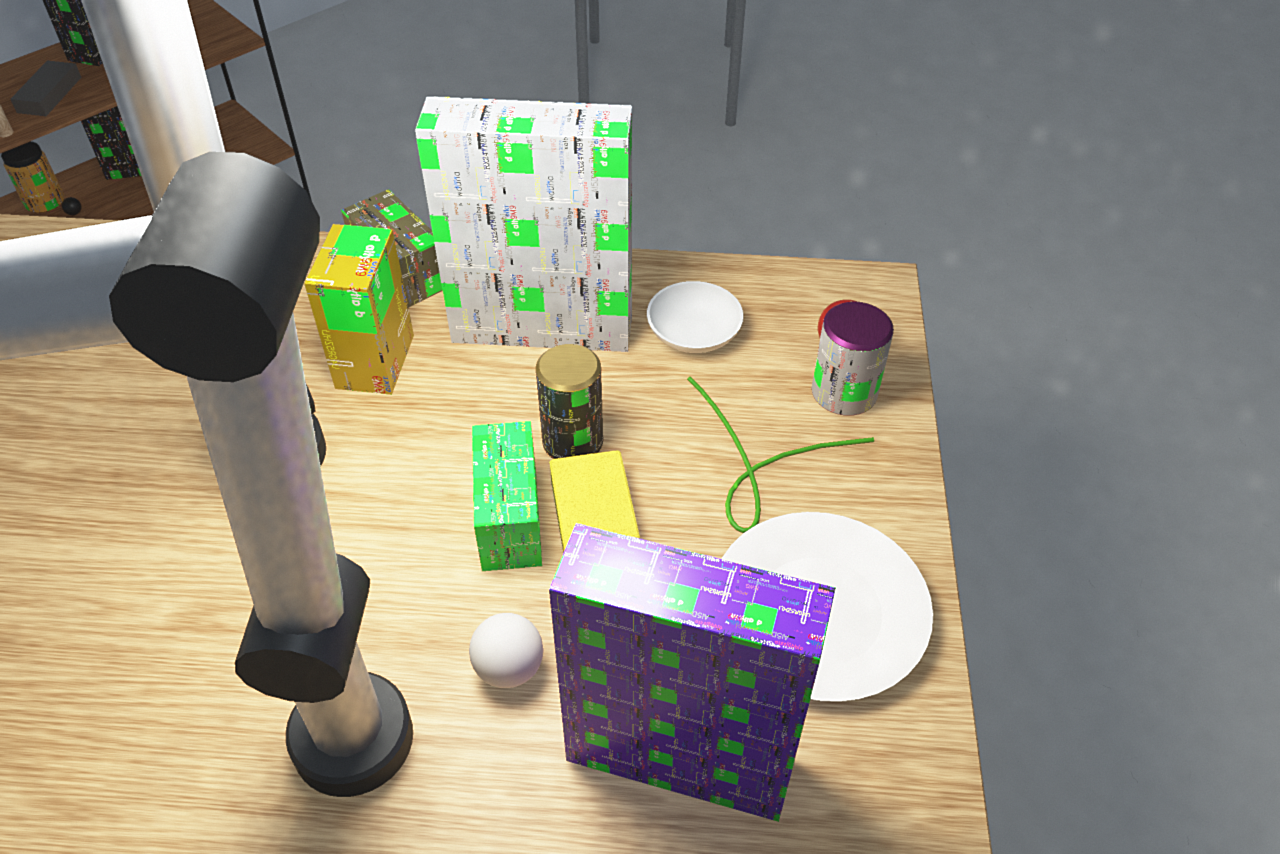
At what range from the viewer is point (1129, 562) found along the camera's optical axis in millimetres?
2050

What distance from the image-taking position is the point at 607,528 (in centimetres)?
110.6

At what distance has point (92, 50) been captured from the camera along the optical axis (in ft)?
6.955

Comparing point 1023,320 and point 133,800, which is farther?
point 1023,320

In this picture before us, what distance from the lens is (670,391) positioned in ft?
4.177

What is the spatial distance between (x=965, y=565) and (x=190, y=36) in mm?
1639

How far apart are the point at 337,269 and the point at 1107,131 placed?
240.3 centimetres

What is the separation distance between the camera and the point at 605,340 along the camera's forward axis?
1.300m

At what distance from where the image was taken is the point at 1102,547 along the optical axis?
2.071 m

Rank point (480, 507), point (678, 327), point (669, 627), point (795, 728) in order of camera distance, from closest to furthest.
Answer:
point (669, 627), point (795, 728), point (480, 507), point (678, 327)

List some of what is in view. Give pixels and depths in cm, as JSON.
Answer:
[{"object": "ball", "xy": [506, 650], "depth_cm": 98.7}, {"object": "box", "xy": [531, 220], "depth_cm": 117.4}]

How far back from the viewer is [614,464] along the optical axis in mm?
1158

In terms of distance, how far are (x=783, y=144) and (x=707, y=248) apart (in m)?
0.457

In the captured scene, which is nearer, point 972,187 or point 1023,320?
point 1023,320

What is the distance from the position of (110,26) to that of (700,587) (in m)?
0.537

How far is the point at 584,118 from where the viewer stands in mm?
1112

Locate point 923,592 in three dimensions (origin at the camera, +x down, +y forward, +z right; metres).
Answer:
(0.158, 1.080, 0.271)

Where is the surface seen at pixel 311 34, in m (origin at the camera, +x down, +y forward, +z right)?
(-1.115, 3.205, -0.933)
